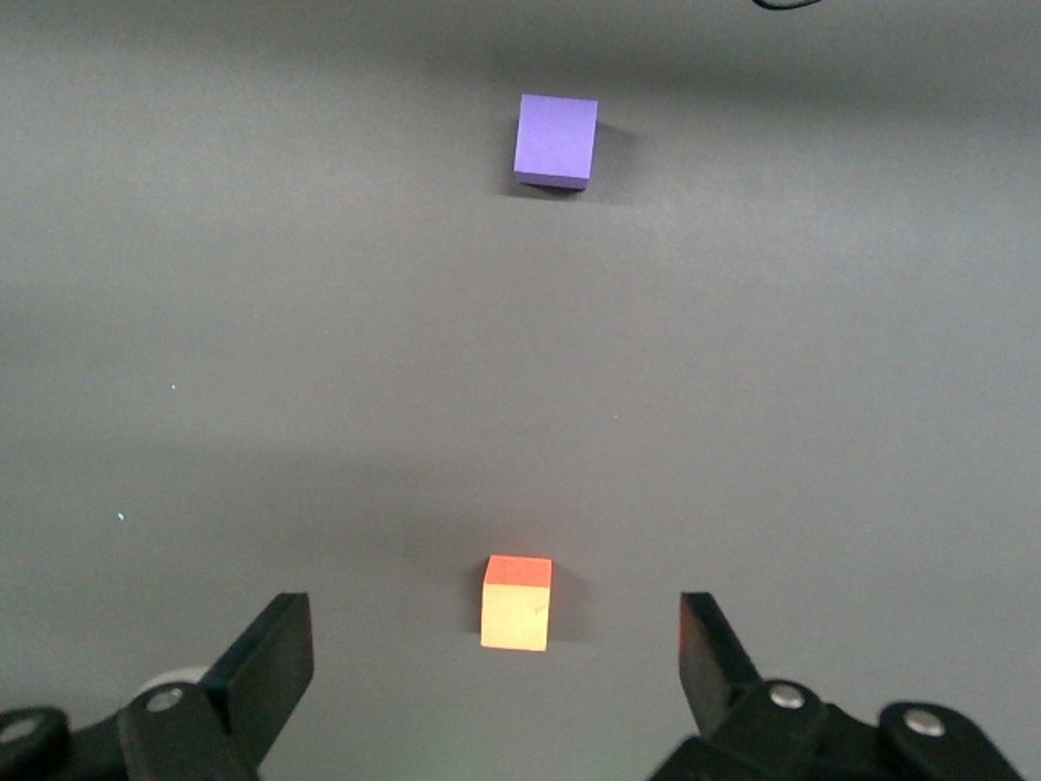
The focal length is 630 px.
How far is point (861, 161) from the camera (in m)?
0.545
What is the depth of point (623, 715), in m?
0.644
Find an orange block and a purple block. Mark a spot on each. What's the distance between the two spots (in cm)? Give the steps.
Orange block: at (519, 602), depth ~ 56.9 cm
Purple block: at (557, 139), depth ~ 50.0 cm
Difference across the image ~ 39.3 cm
Depth difference = 56.9 - 50.0 = 6.9 cm
Straight-line distance = sqrt(difference across the image**2 + depth difference**2) = sqrt(39.3**2 + 6.9**2) = 39.9 cm
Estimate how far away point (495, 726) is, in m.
0.654
